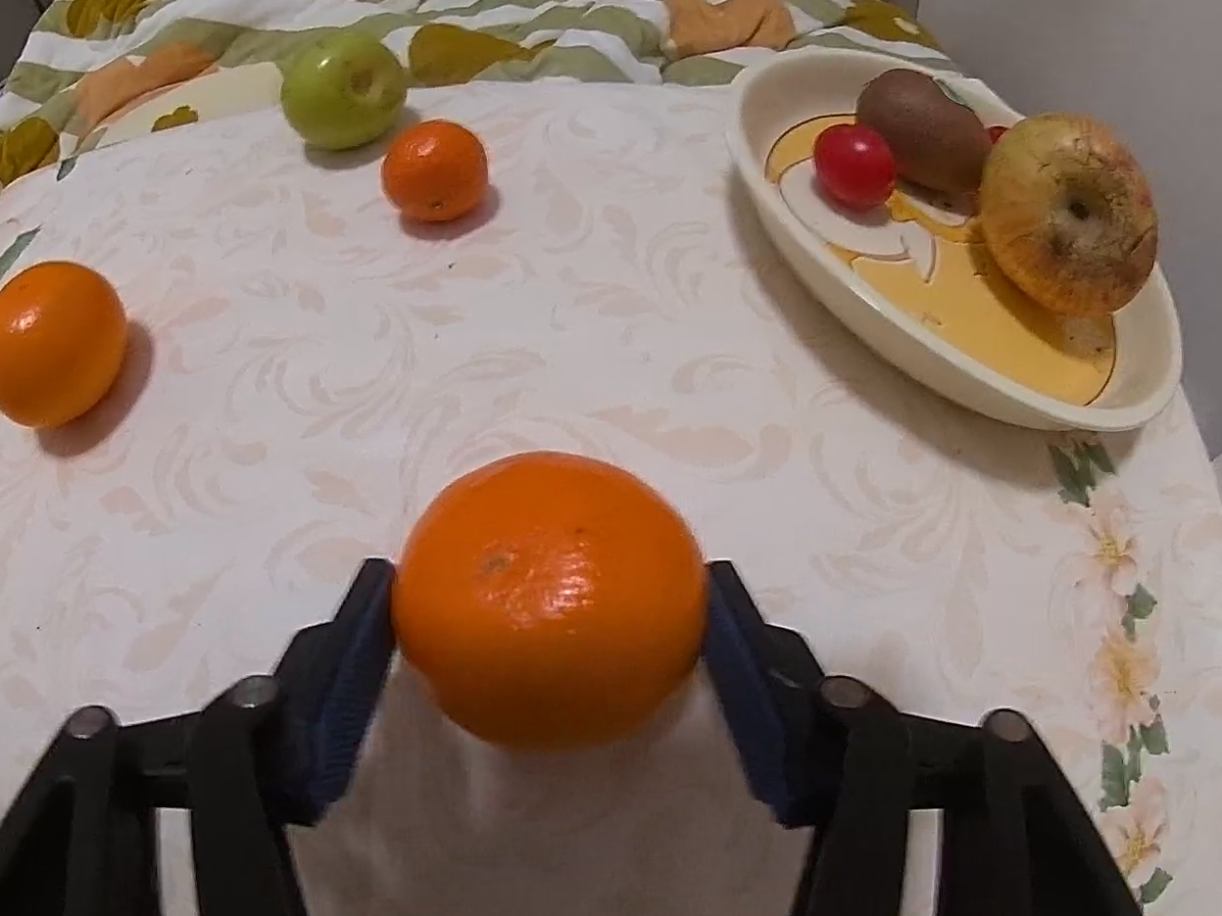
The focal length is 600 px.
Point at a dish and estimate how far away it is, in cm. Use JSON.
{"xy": [910, 276], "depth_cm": 17.4}
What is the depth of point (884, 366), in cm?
16.2
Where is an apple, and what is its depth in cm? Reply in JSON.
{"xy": [344, 86], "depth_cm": 19.8}
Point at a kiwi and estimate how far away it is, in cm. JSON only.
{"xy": [937, 139], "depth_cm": 17.3}
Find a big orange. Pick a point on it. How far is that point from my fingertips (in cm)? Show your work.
Where the fingertips would meet: pixel (548, 589), depth ≈ 12.9 cm
Big orange: pixel (551, 586), depth ≈ 9.1 cm
Forward = object depth - fingertip depth = 9.1 - 12.9 = -3.8 cm
Right of the fingertips ≈ 0.0 cm
Down from the fingertips ≈ -1.1 cm
Total distance = √(forward² + right² + down²) = √((-3.8)² + 0.0² + (-1.1)²) = 4.0 cm
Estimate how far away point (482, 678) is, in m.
0.09
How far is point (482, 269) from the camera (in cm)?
18.7
